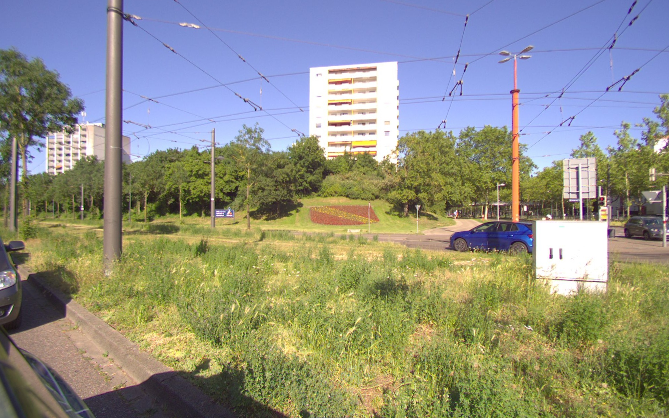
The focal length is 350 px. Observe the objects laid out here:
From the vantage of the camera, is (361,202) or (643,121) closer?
(643,121)

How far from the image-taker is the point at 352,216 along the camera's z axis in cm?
4689

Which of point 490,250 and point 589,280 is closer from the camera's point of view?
point 589,280

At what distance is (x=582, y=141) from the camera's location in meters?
54.3

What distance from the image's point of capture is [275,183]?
45.9m

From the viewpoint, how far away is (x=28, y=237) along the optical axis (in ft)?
51.3

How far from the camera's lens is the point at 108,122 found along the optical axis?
22.9 ft

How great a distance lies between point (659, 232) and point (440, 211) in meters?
40.9

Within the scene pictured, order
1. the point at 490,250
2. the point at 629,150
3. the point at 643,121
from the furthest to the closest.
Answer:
the point at 629,150 > the point at 643,121 > the point at 490,250

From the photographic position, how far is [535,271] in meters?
6.80

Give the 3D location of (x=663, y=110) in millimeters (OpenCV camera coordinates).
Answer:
(34524, -9740, 35941)

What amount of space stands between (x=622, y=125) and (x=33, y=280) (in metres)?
59.4

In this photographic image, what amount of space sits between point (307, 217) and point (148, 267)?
40.2 meters

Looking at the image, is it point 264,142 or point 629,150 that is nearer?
point 264,142

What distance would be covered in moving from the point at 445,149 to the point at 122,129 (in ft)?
237

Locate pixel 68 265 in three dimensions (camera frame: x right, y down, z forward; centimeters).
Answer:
(-598, 128, 796)

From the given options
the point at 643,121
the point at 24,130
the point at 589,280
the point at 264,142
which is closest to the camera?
the point at 589,280

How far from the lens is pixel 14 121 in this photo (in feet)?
56.3

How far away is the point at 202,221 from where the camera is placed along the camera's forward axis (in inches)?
2187

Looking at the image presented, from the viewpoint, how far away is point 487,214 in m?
74.0

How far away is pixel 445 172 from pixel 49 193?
76855 millimetres

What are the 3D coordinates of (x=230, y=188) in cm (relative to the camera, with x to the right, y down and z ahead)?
(-1567, -288, 5492)

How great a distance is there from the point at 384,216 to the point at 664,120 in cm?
3192
